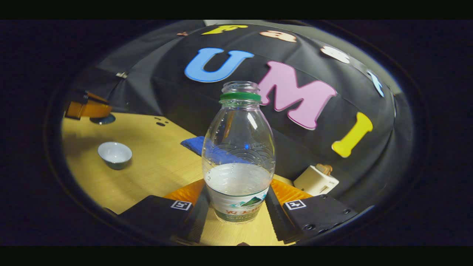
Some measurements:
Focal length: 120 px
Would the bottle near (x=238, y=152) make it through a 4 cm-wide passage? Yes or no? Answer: no
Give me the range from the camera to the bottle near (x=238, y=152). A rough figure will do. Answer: around 9 cm
